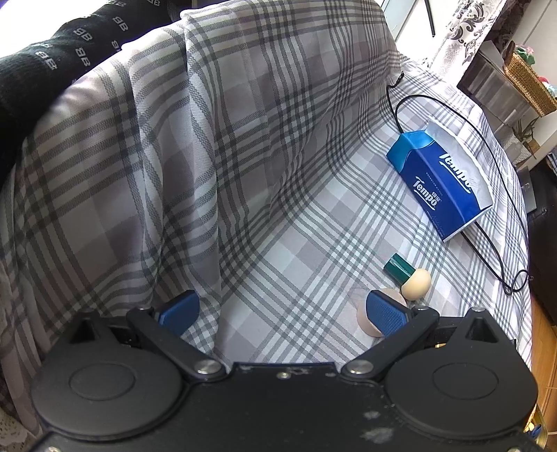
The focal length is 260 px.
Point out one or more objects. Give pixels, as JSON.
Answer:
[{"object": "black garment", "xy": [52, 52]}]

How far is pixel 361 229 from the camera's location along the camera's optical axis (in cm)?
30.4

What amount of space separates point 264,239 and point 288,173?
72mm

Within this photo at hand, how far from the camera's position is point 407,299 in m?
0.264

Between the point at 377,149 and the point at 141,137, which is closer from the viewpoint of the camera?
the point at 141,137

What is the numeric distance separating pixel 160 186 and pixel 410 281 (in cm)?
25.2

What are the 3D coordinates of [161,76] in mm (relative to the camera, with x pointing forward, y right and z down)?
(117, -70, -86)

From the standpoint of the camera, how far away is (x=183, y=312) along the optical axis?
0.373 ft

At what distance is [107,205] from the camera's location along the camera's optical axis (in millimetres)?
127

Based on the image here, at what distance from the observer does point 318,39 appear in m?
0.200

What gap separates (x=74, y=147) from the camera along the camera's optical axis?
0.100m

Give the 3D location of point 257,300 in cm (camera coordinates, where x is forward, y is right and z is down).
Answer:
(24.1, -2.7, 6.8)

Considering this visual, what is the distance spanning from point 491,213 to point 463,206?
0.197 meters

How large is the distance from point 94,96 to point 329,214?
0.263 m

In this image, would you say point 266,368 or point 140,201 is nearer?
point 266,368

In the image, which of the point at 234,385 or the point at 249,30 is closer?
the point at 234,385

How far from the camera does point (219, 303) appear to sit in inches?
7.96

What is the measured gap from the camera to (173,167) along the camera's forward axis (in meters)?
0.151
